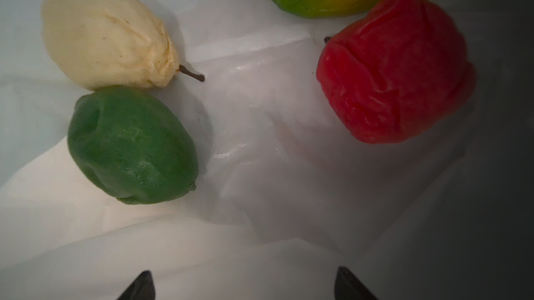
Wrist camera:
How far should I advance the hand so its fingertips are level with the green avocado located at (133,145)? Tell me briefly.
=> About 0.07 meters along the axis.
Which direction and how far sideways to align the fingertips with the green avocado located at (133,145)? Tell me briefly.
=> Approximately 0.06 meters left.
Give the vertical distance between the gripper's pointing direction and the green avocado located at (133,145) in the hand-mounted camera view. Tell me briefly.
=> 0.02 meters up.
